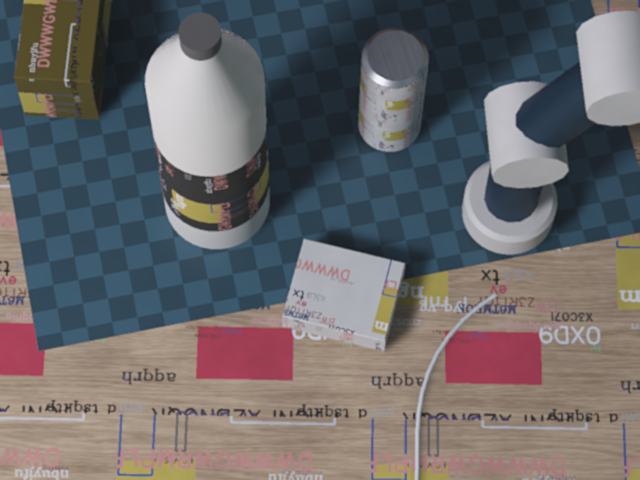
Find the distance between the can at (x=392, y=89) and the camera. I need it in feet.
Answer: 5.4
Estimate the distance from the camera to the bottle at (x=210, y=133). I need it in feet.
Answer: 5.0
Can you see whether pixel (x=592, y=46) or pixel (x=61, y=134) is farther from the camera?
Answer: pixel (x=61, y=134)
